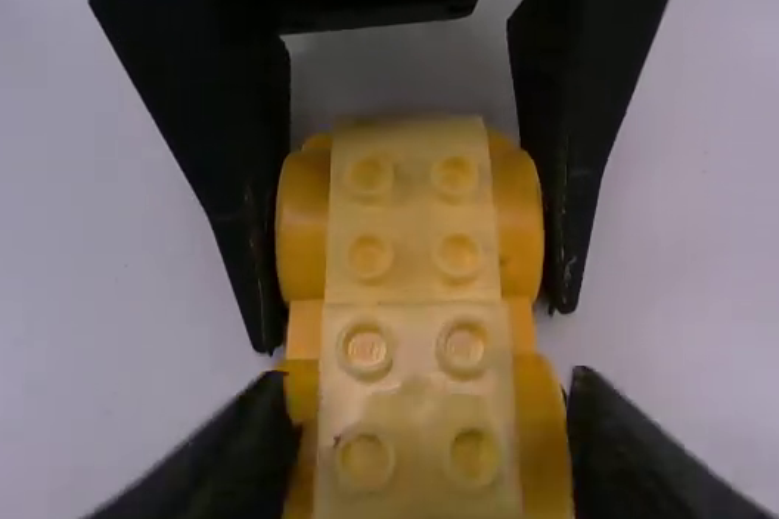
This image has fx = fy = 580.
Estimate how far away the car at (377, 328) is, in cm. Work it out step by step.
Physical span ≈ 4.9 cm
Opposite edges: (288, 330), (534, 326)
Span in the image = √((534 − 288)² + (330 − 326)²) = 246 px
Distance from the camera = focal length × physical span / span in the image = 580 × 4.9 / 246 = 11.6 cm
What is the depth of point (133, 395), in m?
0.130
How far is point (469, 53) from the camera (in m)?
0.175
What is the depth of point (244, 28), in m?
0.104
